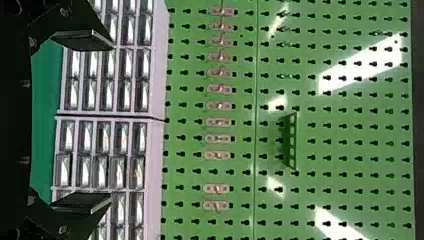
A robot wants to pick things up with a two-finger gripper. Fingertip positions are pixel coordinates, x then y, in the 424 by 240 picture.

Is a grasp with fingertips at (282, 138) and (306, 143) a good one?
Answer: Yes

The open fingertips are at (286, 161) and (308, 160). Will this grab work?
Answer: No

